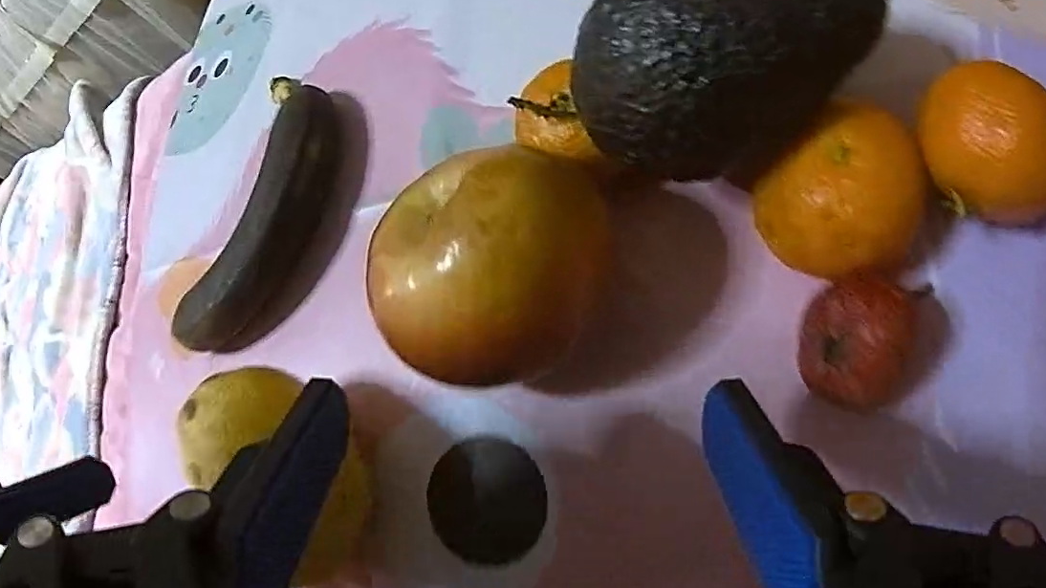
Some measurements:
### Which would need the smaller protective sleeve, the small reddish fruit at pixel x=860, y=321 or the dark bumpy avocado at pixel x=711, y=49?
the small reddish fruit

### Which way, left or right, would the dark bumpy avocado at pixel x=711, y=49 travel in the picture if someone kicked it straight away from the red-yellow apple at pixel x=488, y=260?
right

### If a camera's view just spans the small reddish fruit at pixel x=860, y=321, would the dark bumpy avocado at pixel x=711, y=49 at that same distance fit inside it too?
no

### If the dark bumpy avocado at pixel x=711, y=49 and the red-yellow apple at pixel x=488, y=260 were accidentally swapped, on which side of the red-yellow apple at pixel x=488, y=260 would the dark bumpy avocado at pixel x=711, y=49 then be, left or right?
left

